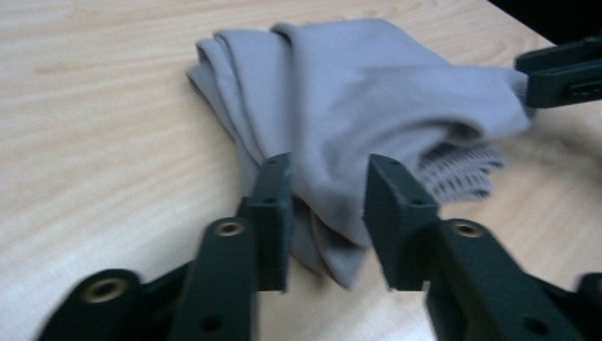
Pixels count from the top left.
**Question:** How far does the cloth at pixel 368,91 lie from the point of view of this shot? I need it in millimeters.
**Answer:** About 157 millimeters.

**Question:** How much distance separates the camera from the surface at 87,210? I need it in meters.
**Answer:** About 0.145 meters.

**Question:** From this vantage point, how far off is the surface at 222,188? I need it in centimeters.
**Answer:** Depth: 16.8 centimeters.

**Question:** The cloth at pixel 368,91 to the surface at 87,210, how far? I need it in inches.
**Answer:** ~5.9 inches

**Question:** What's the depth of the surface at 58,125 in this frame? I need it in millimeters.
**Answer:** Close to 168 millimeters.

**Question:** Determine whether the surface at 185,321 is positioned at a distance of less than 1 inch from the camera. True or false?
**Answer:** false

